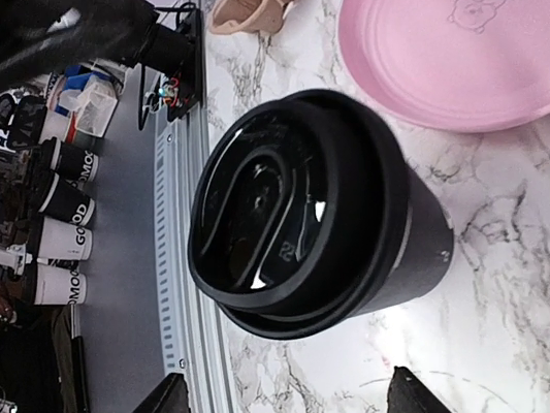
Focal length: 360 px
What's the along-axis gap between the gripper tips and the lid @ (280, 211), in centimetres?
roughly 3.4 cm
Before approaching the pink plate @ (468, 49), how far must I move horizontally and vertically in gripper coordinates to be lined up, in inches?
4.5 in right; 3.8 in up
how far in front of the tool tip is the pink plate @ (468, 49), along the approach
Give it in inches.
roughly 5.9 in
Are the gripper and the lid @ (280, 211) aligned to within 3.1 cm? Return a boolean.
false
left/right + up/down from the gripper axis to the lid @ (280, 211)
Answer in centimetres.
0.2 cm left; 4.1 cm up
